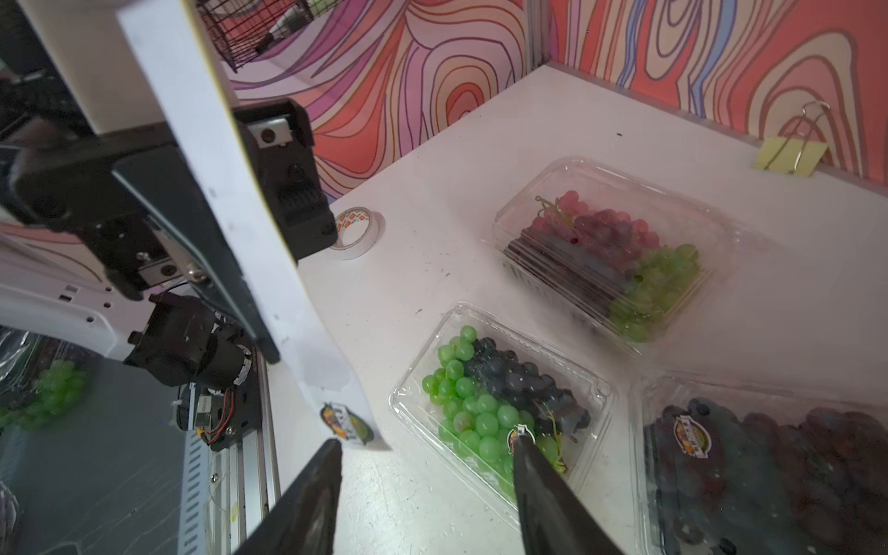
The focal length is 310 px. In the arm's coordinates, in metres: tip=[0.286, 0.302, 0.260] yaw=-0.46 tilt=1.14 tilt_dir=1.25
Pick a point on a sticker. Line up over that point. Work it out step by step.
Sticker: pixel (692, 436)
Spot straight below the gripper: (504, 508)
Error right in the image: about 0.140 m
Error up in the image: about 0.033 m
Image right, in the arm's axes = (cos(yaw), sin(yaw)) = (cos(-0.46), sin(-0.46)) = (0.896, -0.444)
Image up, in the arm's axes = (-sin(yaw), cos(yaw)) = (0.444, 0.896)
Move = error right * image right + error up * image up = 0.140 * (0.896, -0.444) + 0.033 * (0.444, 0.896) = (0.140, -0.033) m
Target = tip + move = (0.286, 0.302) + (0.140, -0.033) = (0.426, 0.269) m
Length of the move = sqrt(0.140^2 + (-0.033)^2) = 0.144 m
Lined up before the move (within 0.02 m)? 0.144 >= 0.02, so no
